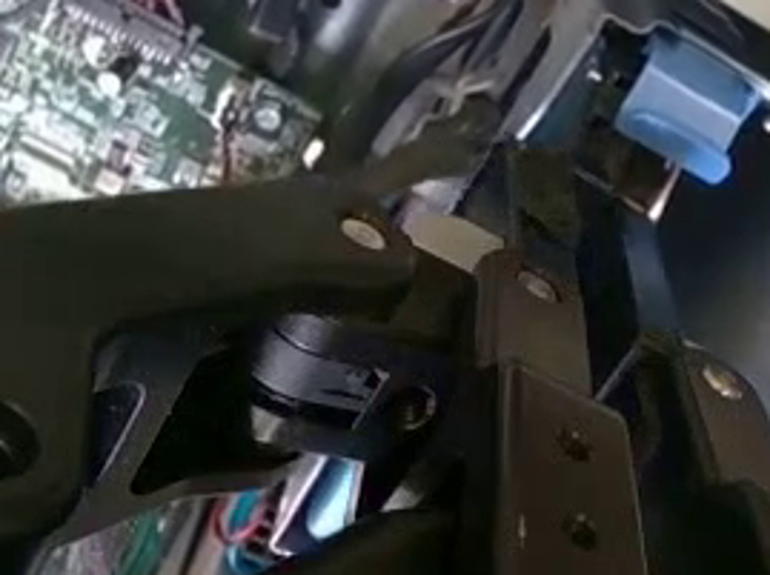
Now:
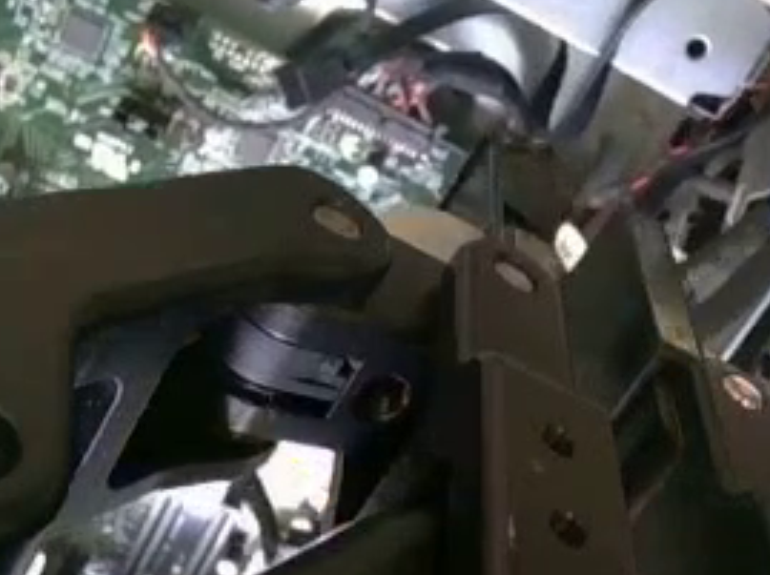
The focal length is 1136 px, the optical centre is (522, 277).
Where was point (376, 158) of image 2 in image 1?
[124, 64]
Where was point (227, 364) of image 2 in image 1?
on the gripper
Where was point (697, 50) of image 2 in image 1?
out of view
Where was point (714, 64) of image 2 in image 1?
out of view
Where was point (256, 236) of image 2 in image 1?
on the gripper
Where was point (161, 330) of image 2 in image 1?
on the gripper
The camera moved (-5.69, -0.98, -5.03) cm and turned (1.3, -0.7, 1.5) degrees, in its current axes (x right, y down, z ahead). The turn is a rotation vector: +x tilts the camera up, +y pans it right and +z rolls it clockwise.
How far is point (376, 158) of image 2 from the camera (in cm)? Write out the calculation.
Match in image 1: (124, 64)
Lens distortion: small
Without the rotation = (124, 64) rotated by (-1.3, 0.7, -1.5) degrees = (136, 102)
Shift in x = 136 - 376 = -240 px
Pixels from centre = 136 - 522 = -386 px
Depth = (focal length * move right - pixels from centre * move ahead) / shift = (1136 * (-5.69) - (-386) * (-5.03)) / (-240) = (-6463.84 - 1941.58) / (-240) = -8405.42 / (-240) = 35.0 cm
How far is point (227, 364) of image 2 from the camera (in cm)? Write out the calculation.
Match in image 1: it moves with the camera, so can't triangulate
Depth by eye ≈ 10.6 cm
